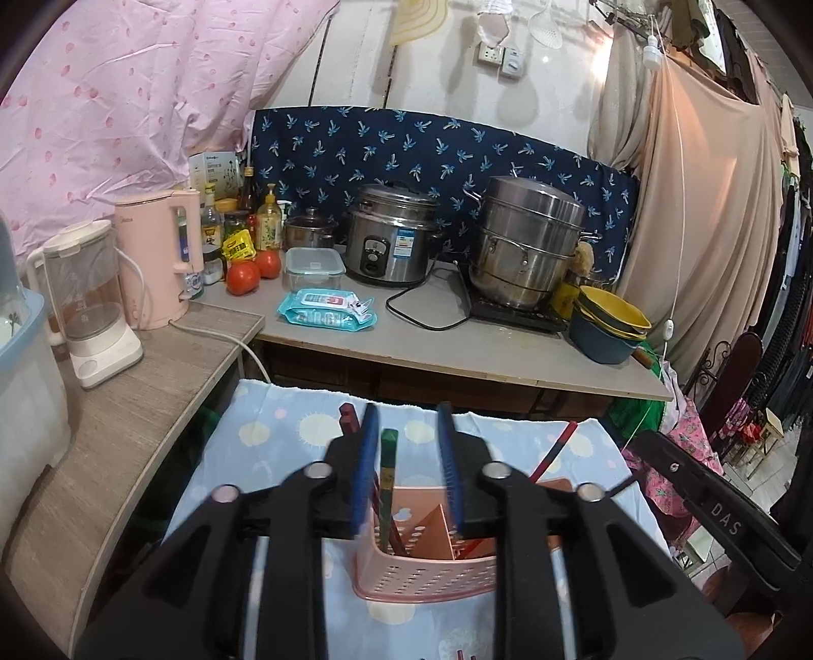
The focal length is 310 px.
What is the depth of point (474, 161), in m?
0.914
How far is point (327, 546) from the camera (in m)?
0.270
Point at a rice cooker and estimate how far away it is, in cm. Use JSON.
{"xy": [394, 239], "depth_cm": 77.7}
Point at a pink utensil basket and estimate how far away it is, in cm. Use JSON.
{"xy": [385, 578], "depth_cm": 19.1}
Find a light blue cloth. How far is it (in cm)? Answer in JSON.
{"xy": [272, 429], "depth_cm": 39.1}
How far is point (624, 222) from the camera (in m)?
0.898
